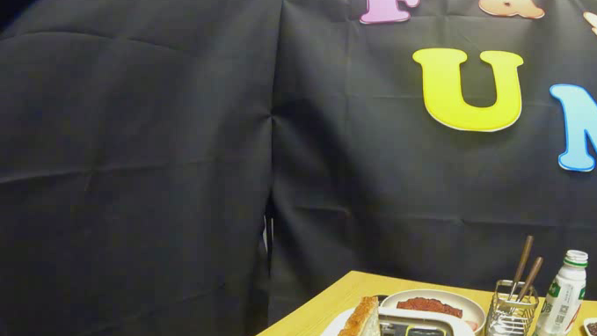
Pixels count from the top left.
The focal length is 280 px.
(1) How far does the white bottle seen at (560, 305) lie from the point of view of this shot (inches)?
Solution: 9in
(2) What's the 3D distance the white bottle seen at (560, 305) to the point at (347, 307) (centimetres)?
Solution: 41cm
